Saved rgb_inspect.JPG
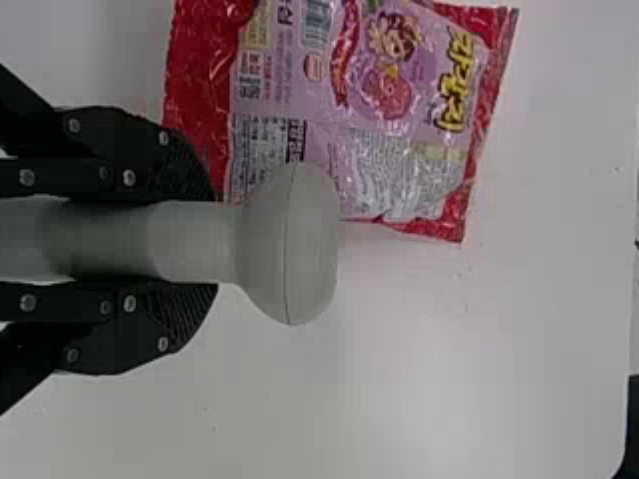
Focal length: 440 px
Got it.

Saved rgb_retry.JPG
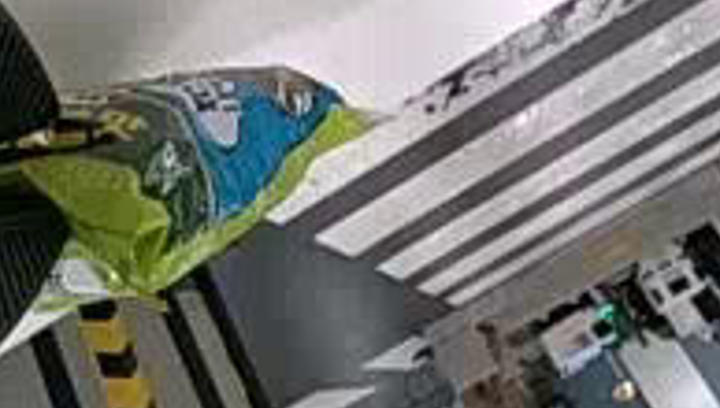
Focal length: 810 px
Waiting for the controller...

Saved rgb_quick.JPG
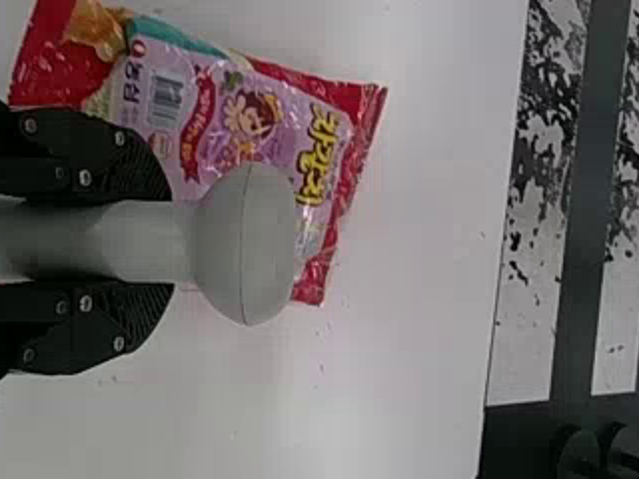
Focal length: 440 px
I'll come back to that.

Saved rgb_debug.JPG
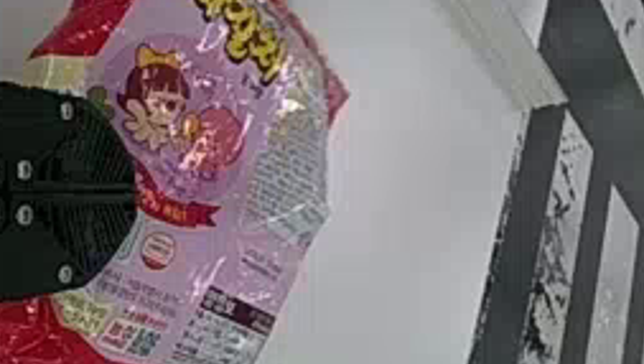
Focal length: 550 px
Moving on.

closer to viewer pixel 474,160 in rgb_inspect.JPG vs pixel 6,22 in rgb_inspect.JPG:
pixel 6,22 in rgb_inspect.JPG
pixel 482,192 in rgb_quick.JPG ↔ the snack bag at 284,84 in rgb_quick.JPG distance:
27.5 cm
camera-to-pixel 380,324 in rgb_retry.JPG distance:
539.6 cm
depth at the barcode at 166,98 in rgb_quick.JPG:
22.9 cm
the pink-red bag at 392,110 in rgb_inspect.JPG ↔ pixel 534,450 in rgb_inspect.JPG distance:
33.5 cm
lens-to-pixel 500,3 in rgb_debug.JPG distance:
47.9 cm
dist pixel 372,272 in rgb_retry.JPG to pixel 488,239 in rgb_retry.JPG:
90.6 cm
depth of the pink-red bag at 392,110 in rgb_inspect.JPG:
26.9 cm
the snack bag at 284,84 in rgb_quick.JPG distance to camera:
27.9 cm
